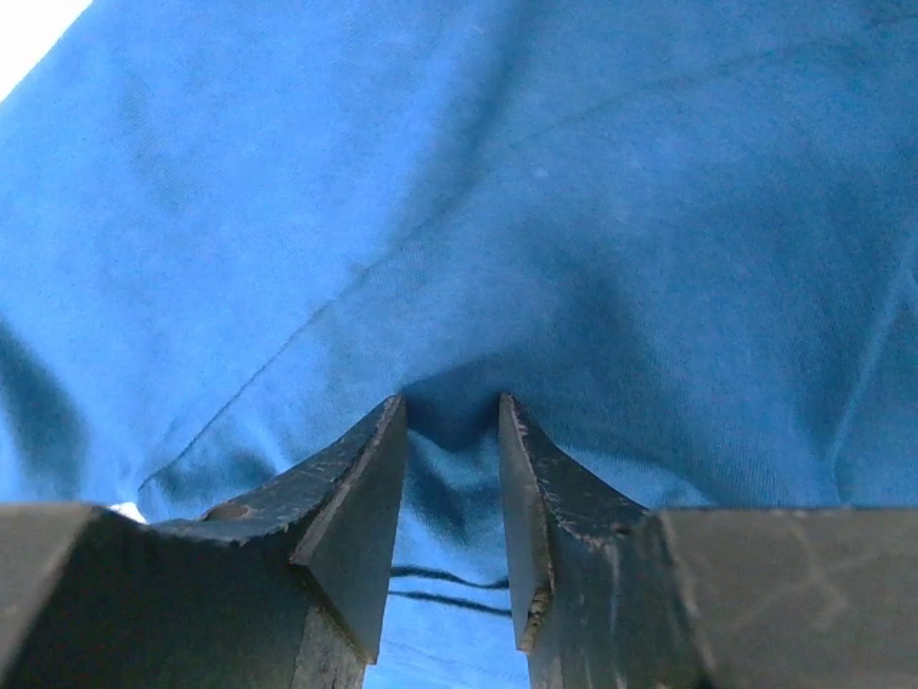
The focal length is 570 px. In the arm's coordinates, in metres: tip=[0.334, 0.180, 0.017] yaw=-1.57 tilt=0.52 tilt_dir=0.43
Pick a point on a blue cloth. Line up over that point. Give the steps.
Blue cloth: pixel (284, 214)
Going straight down, the gripper lands at: (450, 411)
Error right in the picture ≈ -0.036 m
Error up in the picture ≈ 0.051 m
Picture right, in the arm's axes = (cos(yaw), sin(yaw)) = (cos(-1.57), sin(-1.57)) = (0.001, -1.000)
Picture up, in the arm's axes = (-sin(yaw), cos(yaw)) = (1.000, 0.001)
Move = error right × picture right + error up × picture up = -0.036 × (0.001, -1.000) + 0.051 × (1.000, 0.001) = (0.051, 0.036) m
New position = tip + move = (0.334, 0.180) + (0.051, 0.036) = (0.385, 0.216) m
Distance to move = √(0.051² + 0.036²) = 0.062 m
Already lined up (within 0.02 m)? 0.062 ≥ 0.02, so no
